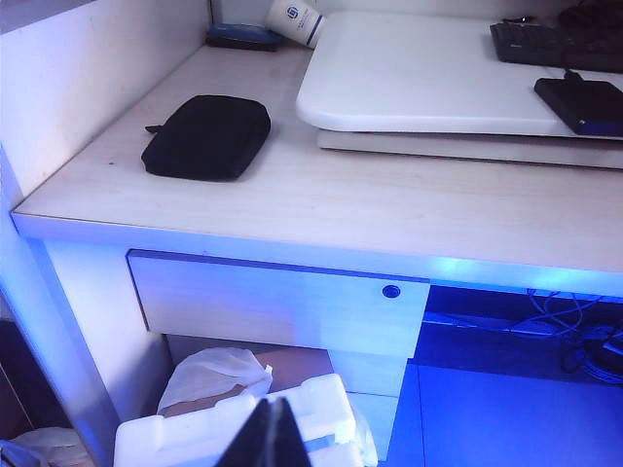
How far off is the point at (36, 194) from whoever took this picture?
403 mm
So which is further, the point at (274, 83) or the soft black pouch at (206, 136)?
the point at (274, 83)
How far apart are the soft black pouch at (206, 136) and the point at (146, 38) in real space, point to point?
241 mm
